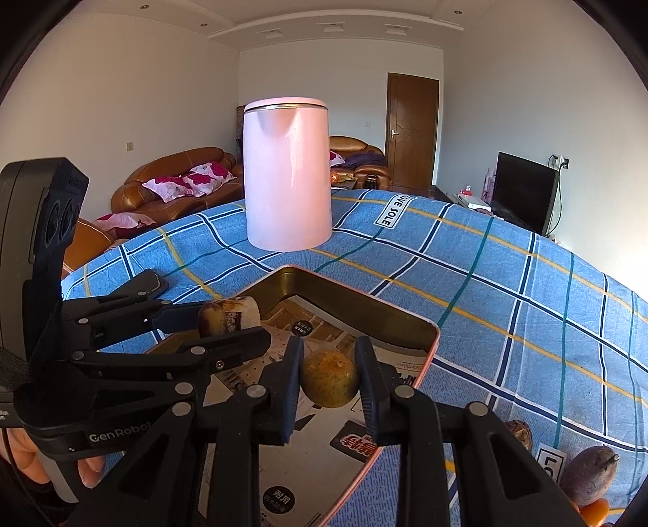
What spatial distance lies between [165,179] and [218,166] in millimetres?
883

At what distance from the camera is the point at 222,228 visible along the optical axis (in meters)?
0.391

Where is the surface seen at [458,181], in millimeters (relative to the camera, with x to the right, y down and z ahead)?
(1774, -1313, 2838)

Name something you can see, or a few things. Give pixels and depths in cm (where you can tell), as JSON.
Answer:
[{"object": "purple fruit", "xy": [591, 472]}, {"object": "tray", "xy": [365, 302], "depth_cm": 19.8}, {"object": "tall pink kettle", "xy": [288, 174], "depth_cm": 30.0}]

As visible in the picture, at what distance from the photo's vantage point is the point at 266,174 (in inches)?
11.82

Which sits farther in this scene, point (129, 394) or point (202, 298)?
point (202, 298)

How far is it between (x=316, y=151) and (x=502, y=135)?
2410mm

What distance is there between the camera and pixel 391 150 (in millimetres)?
3712

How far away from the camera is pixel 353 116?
11.251 ft

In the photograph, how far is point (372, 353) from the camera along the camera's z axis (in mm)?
104

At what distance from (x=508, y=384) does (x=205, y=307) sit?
0.239 meters

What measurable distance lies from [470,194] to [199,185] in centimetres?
262.4

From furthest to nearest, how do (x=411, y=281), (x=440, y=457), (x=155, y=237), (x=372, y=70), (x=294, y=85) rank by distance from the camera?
(x=294, y=85), (x=372, y=70), (x=155, y=237), (x=411, y=281), (x=440, y=457)

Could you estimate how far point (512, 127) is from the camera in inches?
55.46

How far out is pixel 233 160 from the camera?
3125 millimetres

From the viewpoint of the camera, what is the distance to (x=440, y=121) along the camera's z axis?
3269mm

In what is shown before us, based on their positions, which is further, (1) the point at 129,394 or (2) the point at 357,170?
(2) the point at 357,170

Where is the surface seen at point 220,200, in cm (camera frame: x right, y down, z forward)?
(-101.2, -74.6, 212.5)
